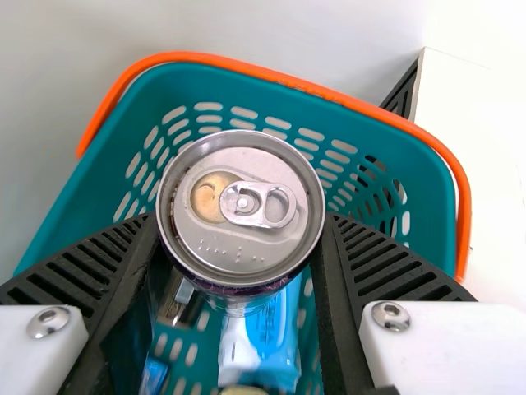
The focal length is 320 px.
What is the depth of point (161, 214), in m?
0.106
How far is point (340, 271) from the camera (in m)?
0.092
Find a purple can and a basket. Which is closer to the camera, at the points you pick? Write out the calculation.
Purple can: at (246, 245), depth ≈ 10.4 cm
Basket: at (394, 157), depth ≈ 28.6 cm
Compare the depths: 10.4 < 28.6
Closer: purple can
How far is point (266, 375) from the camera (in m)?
0.321
